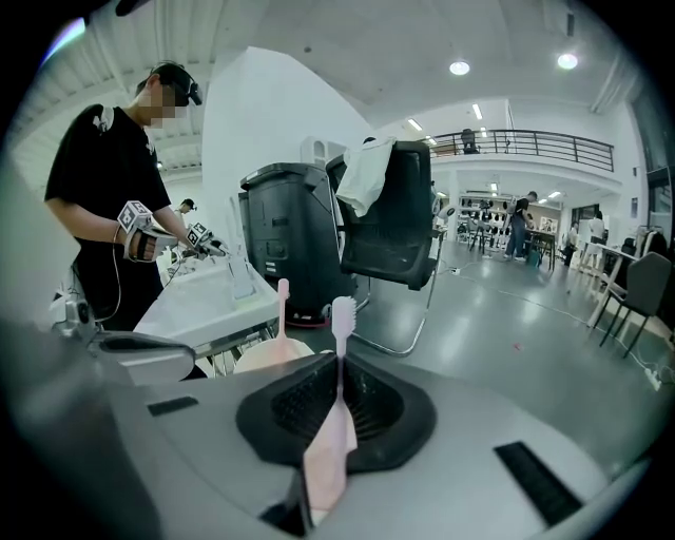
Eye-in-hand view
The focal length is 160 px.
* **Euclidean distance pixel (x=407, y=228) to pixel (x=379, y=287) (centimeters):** 101.1
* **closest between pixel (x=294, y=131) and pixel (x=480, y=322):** pixel (x=480, y=322)
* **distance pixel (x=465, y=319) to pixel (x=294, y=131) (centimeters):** 288.7
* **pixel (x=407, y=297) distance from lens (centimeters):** 137.8
